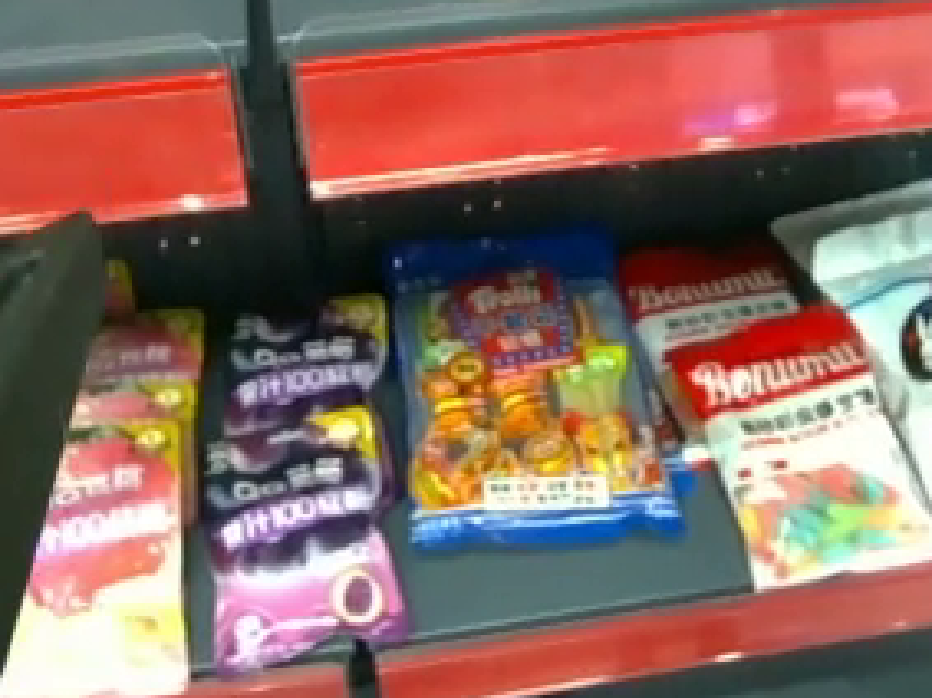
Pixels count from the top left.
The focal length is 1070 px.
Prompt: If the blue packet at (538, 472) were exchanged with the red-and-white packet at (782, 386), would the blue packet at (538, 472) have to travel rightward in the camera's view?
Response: yes

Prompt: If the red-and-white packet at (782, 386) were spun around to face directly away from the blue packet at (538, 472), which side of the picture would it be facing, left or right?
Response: right

